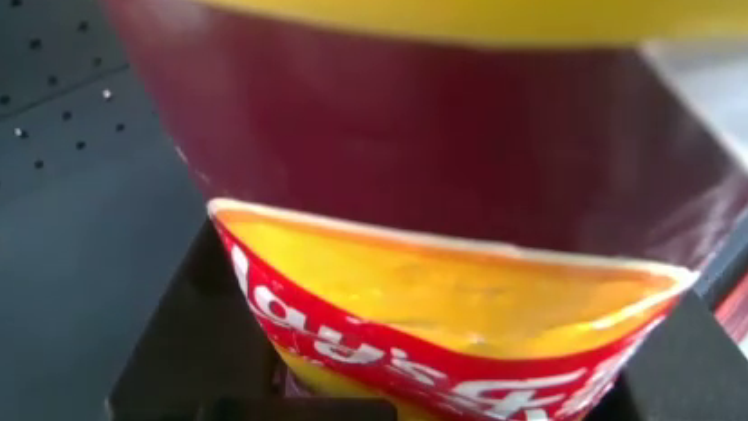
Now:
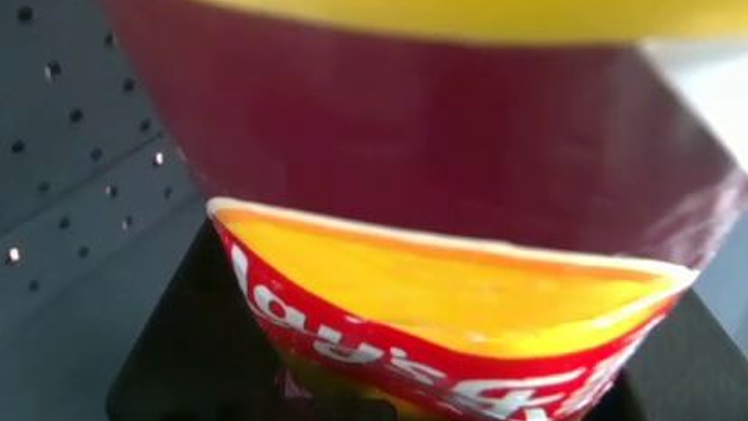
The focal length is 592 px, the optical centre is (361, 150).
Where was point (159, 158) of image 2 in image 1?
hidden
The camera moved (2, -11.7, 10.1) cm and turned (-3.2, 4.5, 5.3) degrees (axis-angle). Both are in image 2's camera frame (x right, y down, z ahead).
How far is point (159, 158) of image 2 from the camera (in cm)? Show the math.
In image 1: hidden, so can't triangulate
Estimated depth ≈ 29.1 cm
